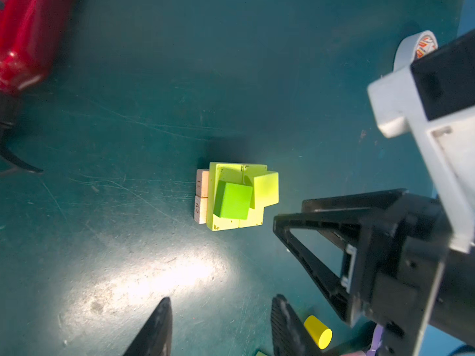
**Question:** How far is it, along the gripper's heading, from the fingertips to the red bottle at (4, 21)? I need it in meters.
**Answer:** 0.075

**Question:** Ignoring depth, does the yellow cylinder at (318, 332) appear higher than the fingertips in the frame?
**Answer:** no

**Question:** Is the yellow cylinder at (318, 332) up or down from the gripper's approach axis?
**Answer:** down

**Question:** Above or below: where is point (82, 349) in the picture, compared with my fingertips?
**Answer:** below

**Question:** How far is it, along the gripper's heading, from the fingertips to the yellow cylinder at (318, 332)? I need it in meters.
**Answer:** 0.136

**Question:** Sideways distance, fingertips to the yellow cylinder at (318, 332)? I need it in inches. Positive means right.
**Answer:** 5.9

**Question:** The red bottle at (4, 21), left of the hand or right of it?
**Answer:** left

